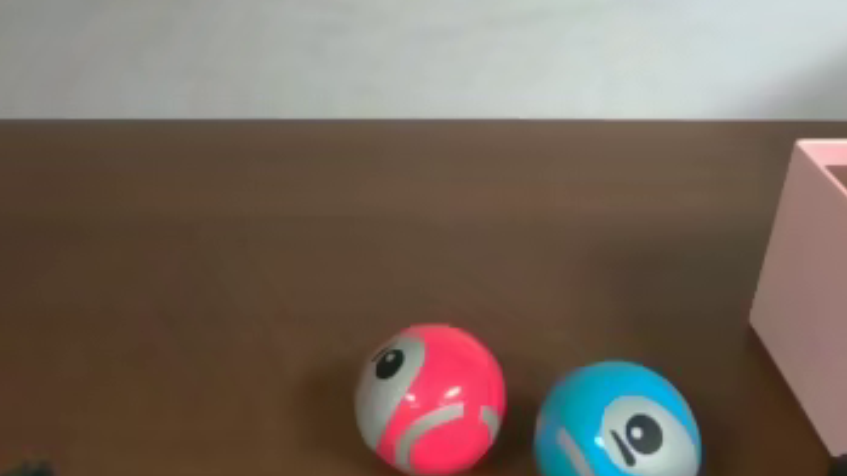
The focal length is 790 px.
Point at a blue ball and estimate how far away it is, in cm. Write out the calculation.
Position in the image: (620, 440)
Edge pixels: (535, 444), (700, 444)
Apparent size = 700 - 535 = 165 px
Actual size ≈ 5.7 cm
Distance = focal length * actual size / apparent size = 790 * 5.7 / 165 = 27.3 cm
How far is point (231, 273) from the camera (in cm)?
43.6
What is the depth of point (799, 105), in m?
0.635
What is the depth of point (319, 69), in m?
0.606
